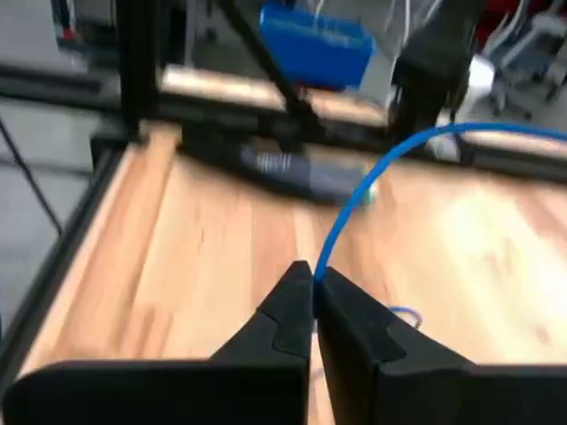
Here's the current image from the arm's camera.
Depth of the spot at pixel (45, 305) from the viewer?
about 0.9 ft

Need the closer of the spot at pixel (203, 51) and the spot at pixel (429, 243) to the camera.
the spot at pixel (429, 243)

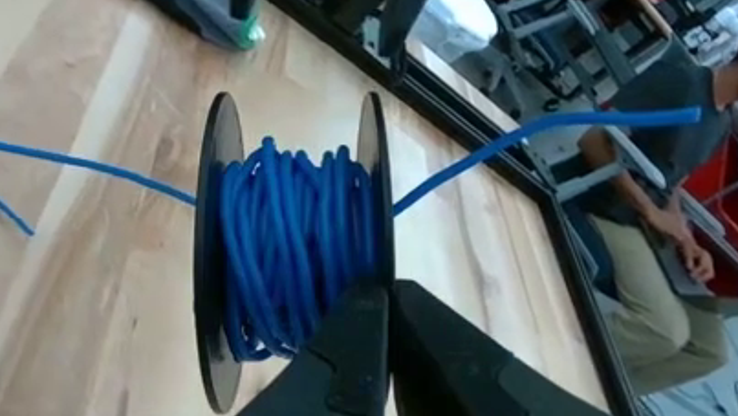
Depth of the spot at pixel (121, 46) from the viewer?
about 1.2 ft

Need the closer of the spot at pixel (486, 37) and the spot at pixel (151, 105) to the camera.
the spot at pixel (151, 105)

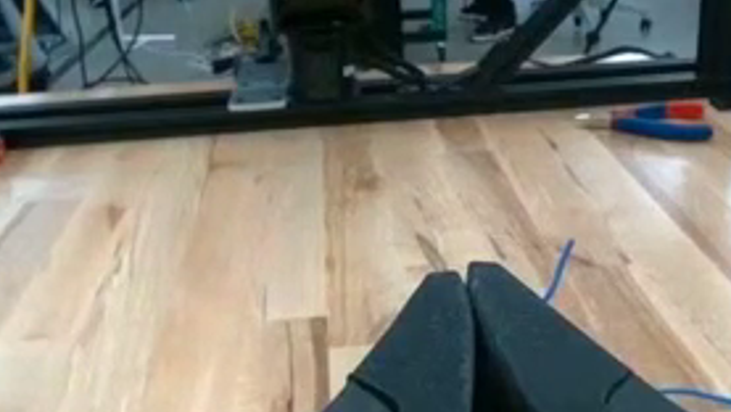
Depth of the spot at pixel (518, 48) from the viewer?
about 2.5 ft

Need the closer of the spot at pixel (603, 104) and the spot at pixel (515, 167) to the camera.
the spot at pixel (515, 167)

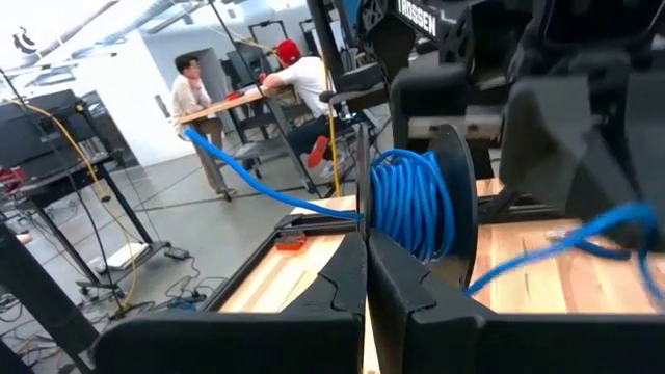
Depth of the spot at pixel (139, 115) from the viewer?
about 17.9 ft

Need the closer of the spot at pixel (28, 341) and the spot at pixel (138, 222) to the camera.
the spot at pixel (28, 341)

